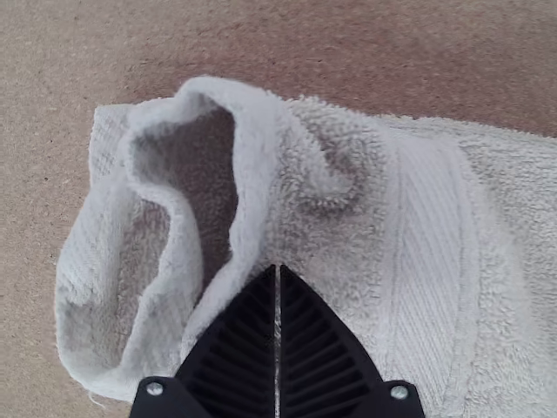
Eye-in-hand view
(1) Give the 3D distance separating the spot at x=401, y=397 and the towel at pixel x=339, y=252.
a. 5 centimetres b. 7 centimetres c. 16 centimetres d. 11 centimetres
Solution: b
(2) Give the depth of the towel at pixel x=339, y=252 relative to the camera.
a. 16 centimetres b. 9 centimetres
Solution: a
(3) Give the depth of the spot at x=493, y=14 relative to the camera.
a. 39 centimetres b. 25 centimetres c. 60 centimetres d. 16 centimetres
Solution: d
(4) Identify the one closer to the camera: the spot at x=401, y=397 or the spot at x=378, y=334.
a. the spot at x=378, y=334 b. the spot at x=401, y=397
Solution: b
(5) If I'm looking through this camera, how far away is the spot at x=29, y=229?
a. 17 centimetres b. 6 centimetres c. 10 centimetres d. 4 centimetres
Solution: a
